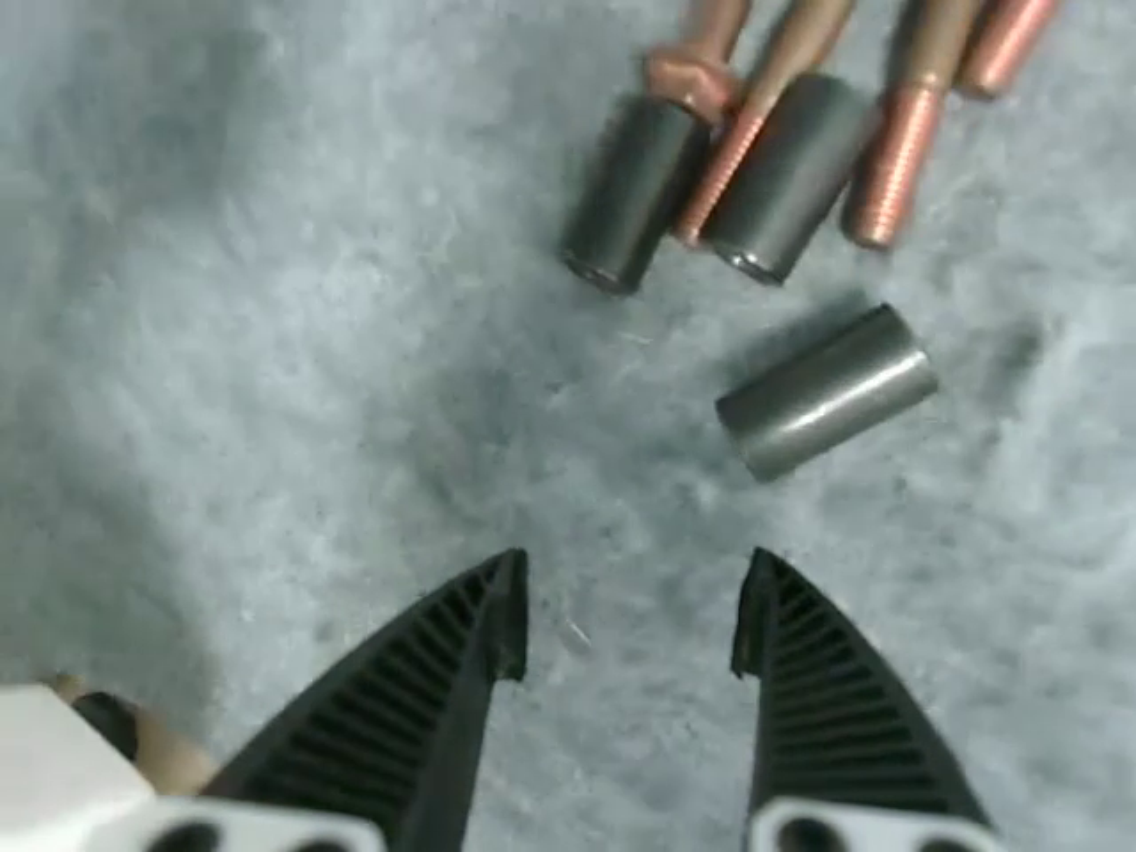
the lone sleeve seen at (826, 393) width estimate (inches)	0.7
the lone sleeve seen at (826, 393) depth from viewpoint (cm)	13.6
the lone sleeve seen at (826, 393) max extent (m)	0.034
